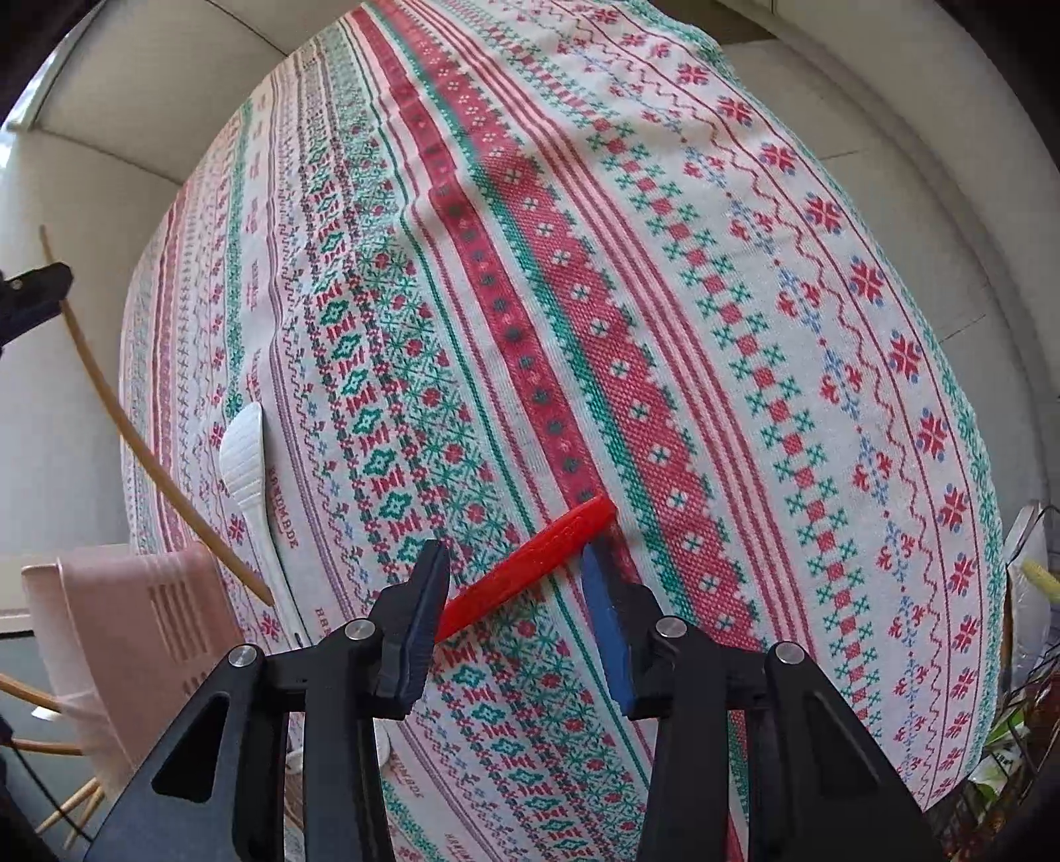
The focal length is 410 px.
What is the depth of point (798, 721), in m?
0.046
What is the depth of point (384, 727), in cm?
15.1
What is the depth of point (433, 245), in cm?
14.5
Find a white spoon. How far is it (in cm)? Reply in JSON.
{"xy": [247, 458], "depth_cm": 17.8}
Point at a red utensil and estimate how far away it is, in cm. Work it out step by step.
Position in the image: (530, 571)
Edges: (510, 554), (534, 586)
Apparent size = √((534 - 510)² + (586 - 554)²) = 40 px
Real size ≈ 1.3 cm
Depth = focal length × real size / apparent size = 410 × 1.3 / 40 = 13.3 cm
